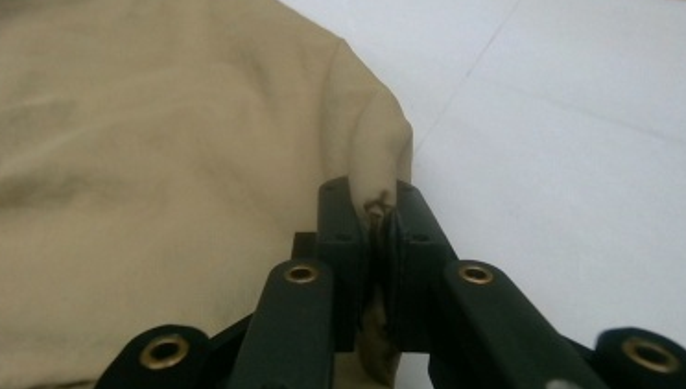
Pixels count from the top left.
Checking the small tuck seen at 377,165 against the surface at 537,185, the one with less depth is the small tuck seen at 377,165.
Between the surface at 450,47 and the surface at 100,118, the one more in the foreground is the surface at 100,118.
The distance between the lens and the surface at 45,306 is 11.0 centimetres.
